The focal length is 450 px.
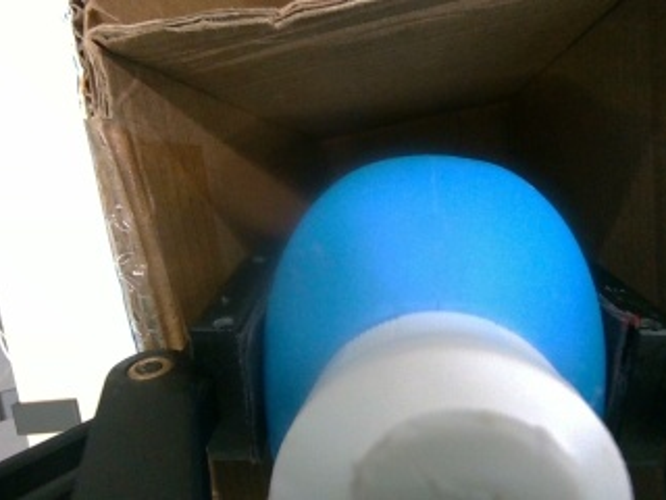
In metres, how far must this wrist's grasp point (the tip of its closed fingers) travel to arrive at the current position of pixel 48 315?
0.27

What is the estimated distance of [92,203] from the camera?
276 millimetres

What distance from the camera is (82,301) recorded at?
287mm

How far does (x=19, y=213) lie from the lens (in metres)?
0.29

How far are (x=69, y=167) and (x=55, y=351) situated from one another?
11.4 centimetres

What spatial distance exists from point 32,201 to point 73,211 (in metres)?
0.03

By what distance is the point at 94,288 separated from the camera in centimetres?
28.4

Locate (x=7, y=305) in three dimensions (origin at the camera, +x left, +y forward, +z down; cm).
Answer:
(20.1, 29.6, 3.4)

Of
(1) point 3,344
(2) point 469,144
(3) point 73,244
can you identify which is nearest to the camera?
(2) point 469,144

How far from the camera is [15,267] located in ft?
0.96

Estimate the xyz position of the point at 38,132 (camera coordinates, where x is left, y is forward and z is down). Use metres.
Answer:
(0.171, 0.277, -0.069)

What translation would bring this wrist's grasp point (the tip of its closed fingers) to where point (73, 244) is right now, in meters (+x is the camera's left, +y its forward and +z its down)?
(0.173, 0.170, -0.011)

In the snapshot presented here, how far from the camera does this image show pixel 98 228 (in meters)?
0.28

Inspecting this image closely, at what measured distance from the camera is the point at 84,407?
29.7 cm

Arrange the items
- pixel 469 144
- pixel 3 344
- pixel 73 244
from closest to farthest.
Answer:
pixel 469 144 < pixel 73 244 < pixel 3 344

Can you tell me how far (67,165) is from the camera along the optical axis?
276mm

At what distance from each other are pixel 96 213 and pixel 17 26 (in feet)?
0.37

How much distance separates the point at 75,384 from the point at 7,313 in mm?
61

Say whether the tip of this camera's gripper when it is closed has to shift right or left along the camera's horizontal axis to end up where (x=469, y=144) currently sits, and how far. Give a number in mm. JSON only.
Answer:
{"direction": "right", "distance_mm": 45}

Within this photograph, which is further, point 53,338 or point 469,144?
point 53,338

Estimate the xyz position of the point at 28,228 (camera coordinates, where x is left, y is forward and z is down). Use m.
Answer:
(0.183, 0.287, -0.013)

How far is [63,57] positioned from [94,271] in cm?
12.3

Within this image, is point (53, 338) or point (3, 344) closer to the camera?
point (53, 338)

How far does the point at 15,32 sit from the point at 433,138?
24.6 centimetres

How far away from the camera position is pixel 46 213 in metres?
0.28
